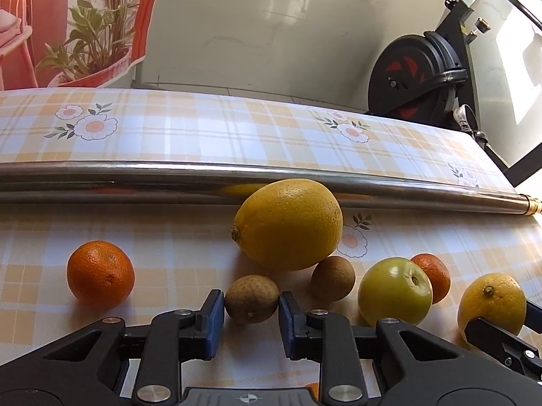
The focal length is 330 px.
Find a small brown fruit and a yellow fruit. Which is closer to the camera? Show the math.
Small brown fruit: at (251, 299), depth ≈ 14.6 cm
Yellow fruit: at (288, 226), depth ≈ 17.1 cm
Depths: 14.6 < 17.1
Answer: small brown fruit
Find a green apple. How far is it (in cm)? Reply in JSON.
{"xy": [394, 289], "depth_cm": 16.6}
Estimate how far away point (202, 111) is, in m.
0.303
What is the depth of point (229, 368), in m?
0.156
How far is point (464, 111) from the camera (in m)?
0.662
